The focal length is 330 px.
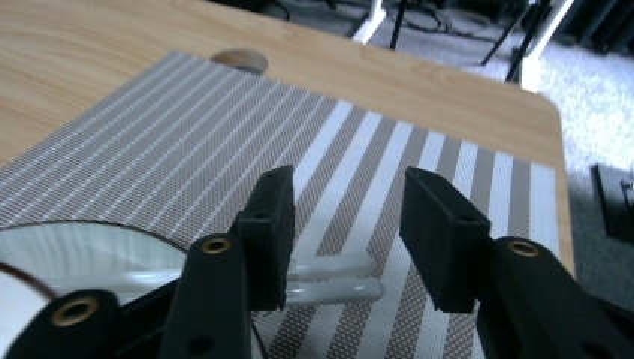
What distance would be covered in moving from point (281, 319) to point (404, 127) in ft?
0.49

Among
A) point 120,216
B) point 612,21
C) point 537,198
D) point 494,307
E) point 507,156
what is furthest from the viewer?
point 612,21

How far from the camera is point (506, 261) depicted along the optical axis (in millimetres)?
63

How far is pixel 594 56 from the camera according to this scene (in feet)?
5.08

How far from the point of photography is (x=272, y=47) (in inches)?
11.21

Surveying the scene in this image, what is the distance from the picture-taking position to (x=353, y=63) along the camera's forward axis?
274 millimetres

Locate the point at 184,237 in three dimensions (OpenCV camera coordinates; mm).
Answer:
(-67, 30, 164)

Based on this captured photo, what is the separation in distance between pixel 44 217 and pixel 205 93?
0.409 feet

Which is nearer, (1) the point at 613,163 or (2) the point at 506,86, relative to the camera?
(2) the point at 506,86

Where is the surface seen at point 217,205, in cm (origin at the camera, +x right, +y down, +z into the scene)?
(-5.4, 1.5, 17.7)

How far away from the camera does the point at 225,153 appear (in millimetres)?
202

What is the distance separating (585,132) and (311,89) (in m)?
1.39

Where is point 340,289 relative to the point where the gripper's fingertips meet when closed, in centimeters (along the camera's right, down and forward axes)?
(0.0, 3.3, 0.4)

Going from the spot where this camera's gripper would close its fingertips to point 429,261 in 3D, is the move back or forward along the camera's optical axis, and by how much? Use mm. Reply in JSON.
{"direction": "back", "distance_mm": 30}

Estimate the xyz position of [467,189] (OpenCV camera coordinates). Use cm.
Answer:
(9.0, 0.6, 19.4)

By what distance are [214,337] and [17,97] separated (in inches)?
10.80

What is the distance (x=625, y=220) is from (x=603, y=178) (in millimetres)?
158

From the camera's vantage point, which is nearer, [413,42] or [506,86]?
[506,86]

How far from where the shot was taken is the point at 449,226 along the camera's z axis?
0.07 meters

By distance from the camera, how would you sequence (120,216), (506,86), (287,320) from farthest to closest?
1. (506,86)
2. (120,216)
3. (287,320)

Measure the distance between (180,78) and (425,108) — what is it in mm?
187

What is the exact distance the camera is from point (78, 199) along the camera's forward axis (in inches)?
6.89

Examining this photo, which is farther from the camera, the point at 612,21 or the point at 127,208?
the point at 612,21

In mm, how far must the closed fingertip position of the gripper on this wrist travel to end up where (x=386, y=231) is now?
70

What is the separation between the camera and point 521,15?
1.20 meters

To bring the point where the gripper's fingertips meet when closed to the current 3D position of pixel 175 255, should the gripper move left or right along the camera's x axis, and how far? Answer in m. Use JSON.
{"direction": "left", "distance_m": 0.064}

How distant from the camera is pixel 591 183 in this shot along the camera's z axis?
3.425 ft
